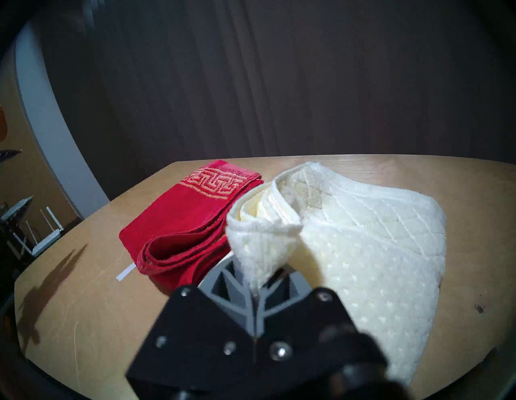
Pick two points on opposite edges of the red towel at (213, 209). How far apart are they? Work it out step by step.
True size: about 18.1 cm
Edge pixels: (141, 273), (255, 172)
Size in the image = sqrt((255 - 141)^2 + (273 - 172)^2) = 152 px
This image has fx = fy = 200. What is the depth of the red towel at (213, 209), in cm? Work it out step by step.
Depth = focal length * true size / size in the image = 200 * 18.1 / 152 = 23.8 cm
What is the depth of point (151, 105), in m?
1.420
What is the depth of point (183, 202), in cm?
26.1
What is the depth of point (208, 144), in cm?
132.8
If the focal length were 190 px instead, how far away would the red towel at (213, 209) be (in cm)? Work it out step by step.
Depth = focal length * true size / size in the image = 190 * 18.1 / 152 = 22.6 cm
